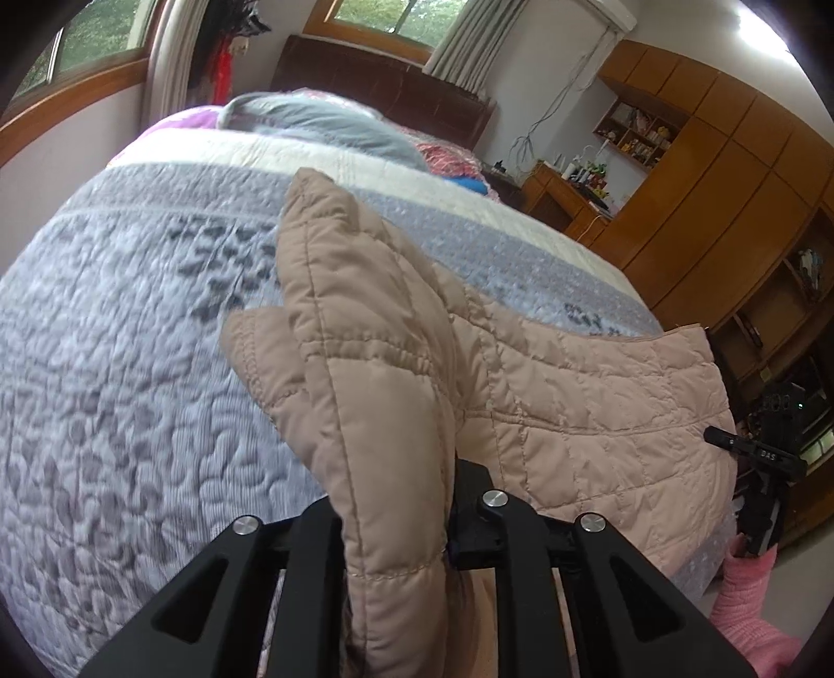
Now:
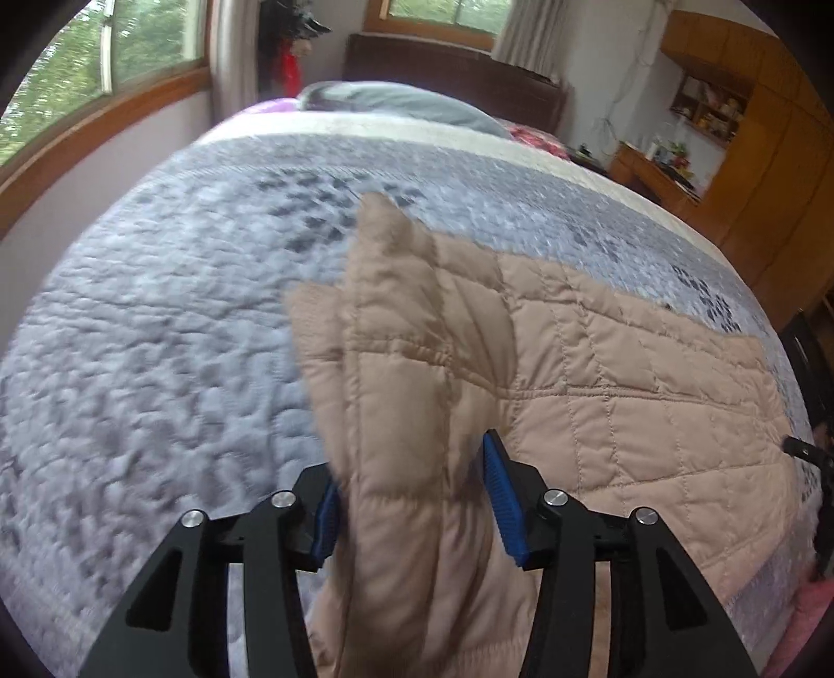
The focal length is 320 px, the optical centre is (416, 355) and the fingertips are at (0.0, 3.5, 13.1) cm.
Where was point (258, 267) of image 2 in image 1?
[170, 338]
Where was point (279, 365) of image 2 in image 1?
[196, 441]
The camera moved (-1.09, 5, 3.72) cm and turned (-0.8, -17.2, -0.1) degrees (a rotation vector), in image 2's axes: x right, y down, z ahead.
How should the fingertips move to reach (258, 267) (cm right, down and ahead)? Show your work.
Same point in image 1: (170, 338)
Lens distortion: too large to triangulate
Depth by eye ~ 21.8 cm
Right of the camera ~ -12.1 cm
Down from the camera ~ -6.7 cm
Offset = (right, down, depth) - fingertips = (-12.1, -6.7, 21.8) - (0.0, 3.5, 13.1) = (-12.1, -10.2, 8.7) cm
Between the fingers? no
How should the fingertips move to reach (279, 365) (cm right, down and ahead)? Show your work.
Same point in image 1: (196, 441)
Lens distortion: too large to triangulate
Depth by eye ~ 17.7 cm
Right of the camera ~ -8.1 cm
Down from the camera ~ 0.6 cm
Offset = (right, down, depth) - fingertips = (-8.1, 0.6, 17.7) - (0.0, 3.5, 13.1) = (-8.1, -2.9, 4.6) cm
Between the fingers? no
